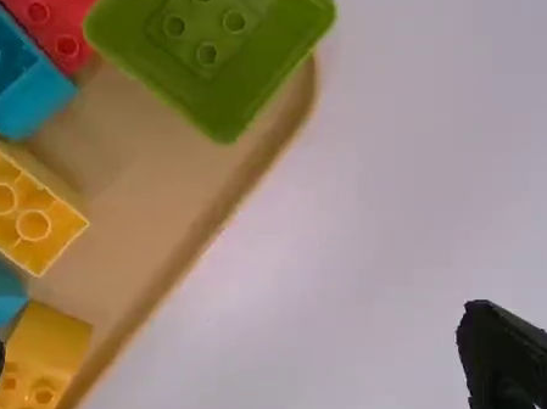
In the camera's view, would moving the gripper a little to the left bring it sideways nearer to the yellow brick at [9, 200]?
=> yes
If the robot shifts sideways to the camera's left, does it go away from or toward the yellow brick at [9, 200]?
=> toward
